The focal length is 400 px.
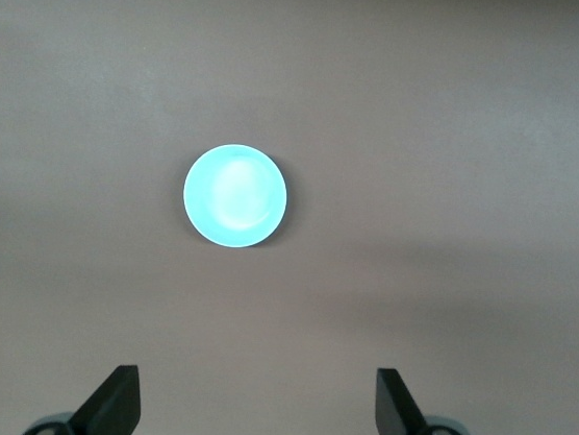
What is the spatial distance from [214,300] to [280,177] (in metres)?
0.190

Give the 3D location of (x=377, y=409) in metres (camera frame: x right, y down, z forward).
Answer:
(0.032, 0.069, 0.143)

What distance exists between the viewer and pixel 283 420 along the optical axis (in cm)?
55.3

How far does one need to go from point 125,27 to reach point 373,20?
0.295 metres

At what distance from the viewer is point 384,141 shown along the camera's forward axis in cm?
49.7

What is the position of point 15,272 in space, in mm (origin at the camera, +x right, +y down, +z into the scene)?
(-367, 74, 530)

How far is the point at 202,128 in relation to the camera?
0.499 m

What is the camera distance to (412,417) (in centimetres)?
11.3

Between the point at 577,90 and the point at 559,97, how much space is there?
0.022m

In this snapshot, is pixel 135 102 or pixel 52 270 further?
pixel 52 270

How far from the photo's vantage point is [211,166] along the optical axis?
0.486 meters

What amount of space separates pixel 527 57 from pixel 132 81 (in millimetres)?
474

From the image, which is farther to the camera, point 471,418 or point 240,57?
point 471,418

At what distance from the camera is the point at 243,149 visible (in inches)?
18.59

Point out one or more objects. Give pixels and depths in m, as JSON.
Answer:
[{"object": "blue bowl", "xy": [234, 196], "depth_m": 0.505}]

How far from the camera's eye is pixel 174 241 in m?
0.520

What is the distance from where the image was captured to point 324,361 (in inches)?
21.20

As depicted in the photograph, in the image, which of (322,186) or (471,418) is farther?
(471,418)
